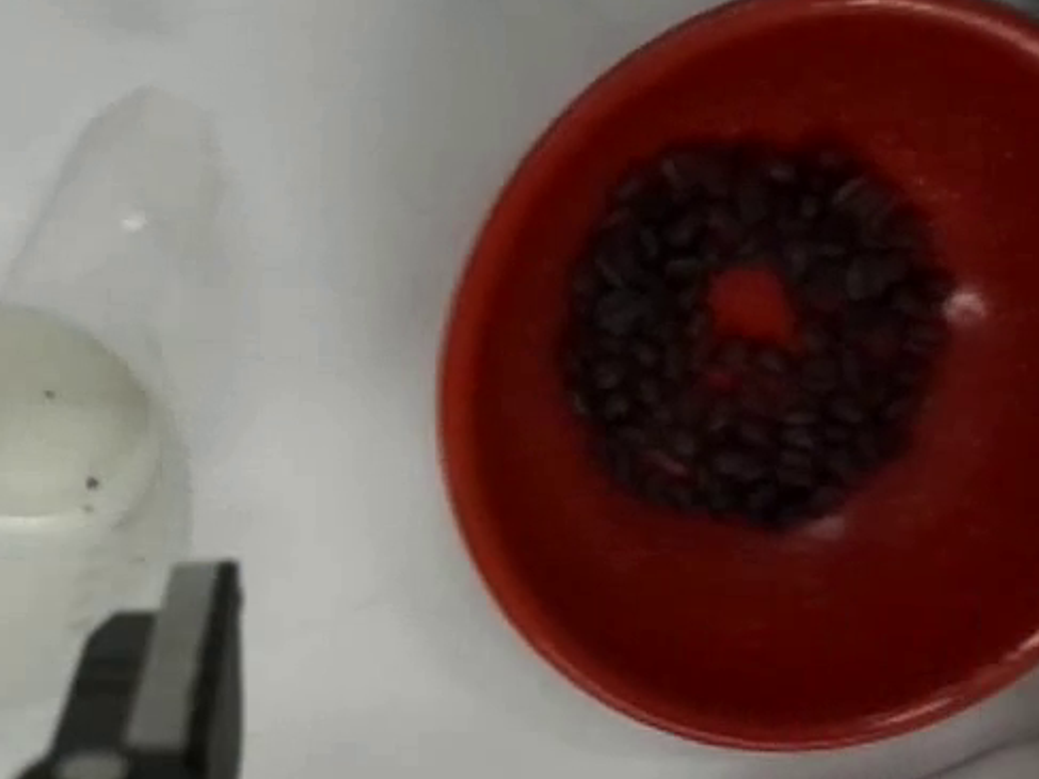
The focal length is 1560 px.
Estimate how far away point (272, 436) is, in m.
0.377
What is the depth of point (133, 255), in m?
0.364
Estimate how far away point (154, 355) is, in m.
0.371
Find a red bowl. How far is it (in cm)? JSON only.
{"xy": [818, 637], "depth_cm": 36.1}
